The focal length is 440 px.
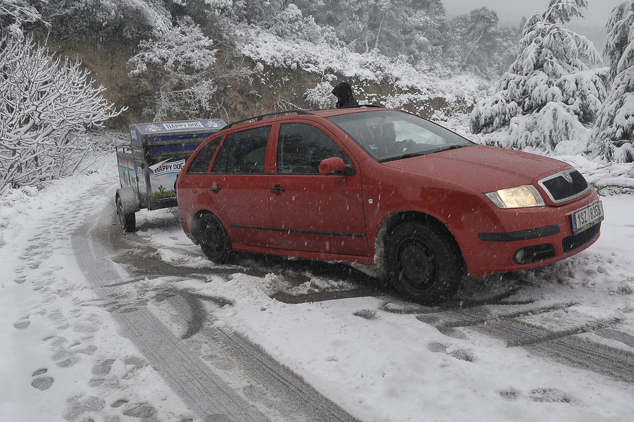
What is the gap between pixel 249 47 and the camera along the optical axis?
2422 cm

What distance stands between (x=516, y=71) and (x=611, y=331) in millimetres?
8821

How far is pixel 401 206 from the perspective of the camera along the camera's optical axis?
3428mm

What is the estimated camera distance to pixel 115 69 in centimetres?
2134

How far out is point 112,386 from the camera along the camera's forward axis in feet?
9.04

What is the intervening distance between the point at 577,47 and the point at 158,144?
886 cm

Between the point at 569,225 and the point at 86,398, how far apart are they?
11.2 feet

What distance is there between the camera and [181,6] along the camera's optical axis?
22.3 m

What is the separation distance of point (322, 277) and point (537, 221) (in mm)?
2125

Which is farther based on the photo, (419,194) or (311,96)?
(311,96)

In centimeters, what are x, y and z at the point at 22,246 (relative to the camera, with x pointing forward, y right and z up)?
(662, -440, -54)

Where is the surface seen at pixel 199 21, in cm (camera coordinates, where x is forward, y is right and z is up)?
(2241, -597, 959)

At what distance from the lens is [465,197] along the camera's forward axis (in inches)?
123

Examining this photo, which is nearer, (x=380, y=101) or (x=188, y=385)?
(x=188, y=385)

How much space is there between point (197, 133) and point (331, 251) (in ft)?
15.0

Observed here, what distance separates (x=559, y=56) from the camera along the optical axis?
974cm

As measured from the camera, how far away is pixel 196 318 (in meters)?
3.74

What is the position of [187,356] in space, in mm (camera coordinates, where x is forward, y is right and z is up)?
(3121, -916, -1023)

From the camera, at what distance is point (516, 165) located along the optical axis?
350 cm

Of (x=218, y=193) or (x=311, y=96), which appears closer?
(x=218, y=193)

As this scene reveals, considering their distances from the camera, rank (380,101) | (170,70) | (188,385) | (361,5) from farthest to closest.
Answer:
1. (361,5)
2. (380,101)
3. (170,70)
4. (188,385)

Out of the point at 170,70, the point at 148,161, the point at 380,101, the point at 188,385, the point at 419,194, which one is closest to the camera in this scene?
the point at 188,385

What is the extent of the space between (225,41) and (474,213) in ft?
72.0
